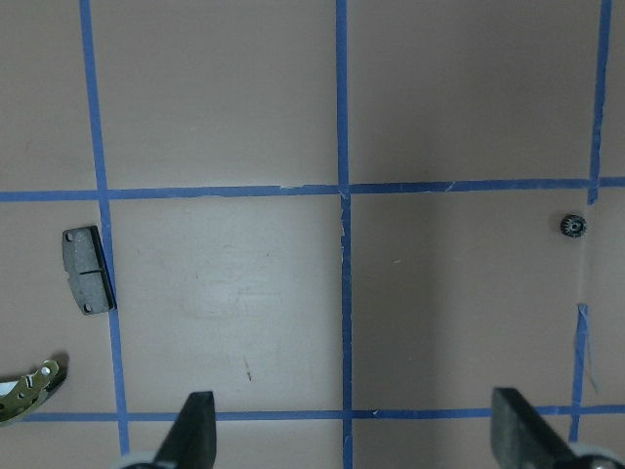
Prompt: Need depth of the surface at <41, 439> from the camera. Roughly is fine.
Response: about 493 mm

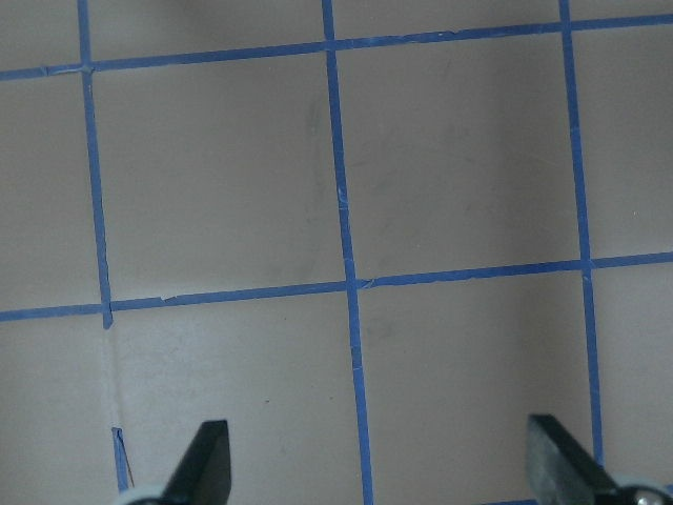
Prompt: Need depth of the surface at <172, 137> from the camera. Roughly is fine.
Response: about 486 mm

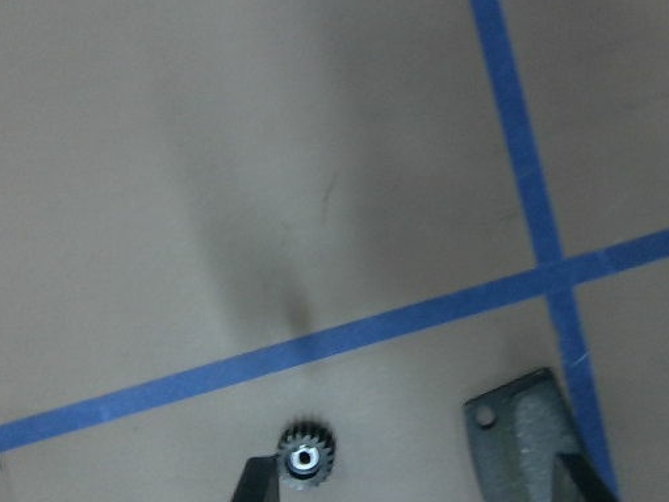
Prompt: Need depth of the surface at <400, 243> from the camera. Roughly is fine.
Response: about 218 mm

